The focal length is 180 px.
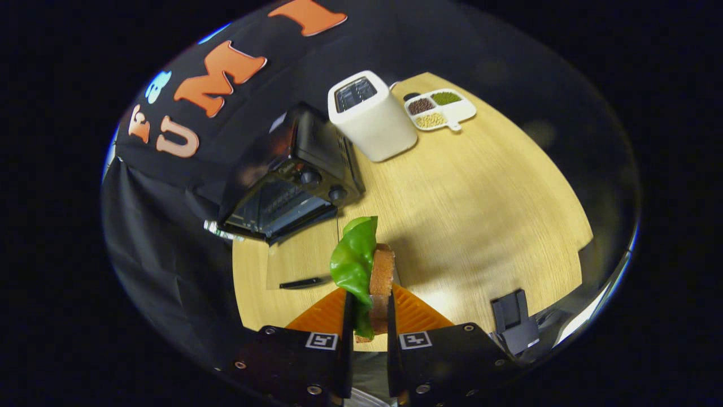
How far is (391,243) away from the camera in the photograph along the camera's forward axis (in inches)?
12.82

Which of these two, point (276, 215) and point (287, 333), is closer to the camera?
point (287, 333)

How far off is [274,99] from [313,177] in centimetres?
49.7

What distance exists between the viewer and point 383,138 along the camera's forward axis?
0.313 m

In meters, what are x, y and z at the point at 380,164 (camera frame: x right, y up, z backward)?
(0.031, 0.117, -0.392)

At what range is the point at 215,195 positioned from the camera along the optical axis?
0.961 m

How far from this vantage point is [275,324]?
16.38 inches

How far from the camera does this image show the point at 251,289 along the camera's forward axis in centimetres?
52.5

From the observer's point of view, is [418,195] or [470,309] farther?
[418,195]

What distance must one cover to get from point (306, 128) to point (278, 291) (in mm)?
482

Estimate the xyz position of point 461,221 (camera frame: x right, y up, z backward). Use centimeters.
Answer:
(15.3, -2.0, -27.3)

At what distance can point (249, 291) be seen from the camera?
53.2 centimetres

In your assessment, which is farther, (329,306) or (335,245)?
(335,245)

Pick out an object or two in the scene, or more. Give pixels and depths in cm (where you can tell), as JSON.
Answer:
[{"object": "small dark stand", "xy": [514, 319]}, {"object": "divided dish", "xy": [440, 110], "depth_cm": 33.6}, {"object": "food", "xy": [367, 271], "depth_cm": 13.0}, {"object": "white pop-up toaster", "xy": [369, 116], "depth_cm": 25.9}, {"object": "desk", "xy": [480, 215], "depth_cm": 25.9}, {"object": "toaster oven", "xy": [293, 181], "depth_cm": 28.2}]

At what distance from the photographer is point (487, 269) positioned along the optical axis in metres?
0.227

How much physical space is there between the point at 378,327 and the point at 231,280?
95.2 centimetres

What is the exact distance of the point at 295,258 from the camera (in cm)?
43.6

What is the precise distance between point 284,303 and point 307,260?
177 millimetres
